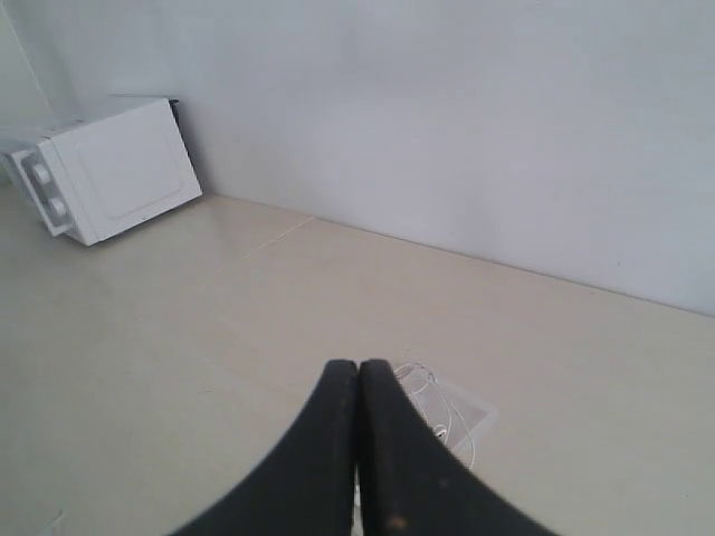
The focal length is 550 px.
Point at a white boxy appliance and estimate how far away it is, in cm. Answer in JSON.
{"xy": [106, 168], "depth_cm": 121.9}
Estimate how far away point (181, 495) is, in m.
0.580
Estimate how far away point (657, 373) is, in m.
0.608
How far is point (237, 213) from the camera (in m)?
1.261
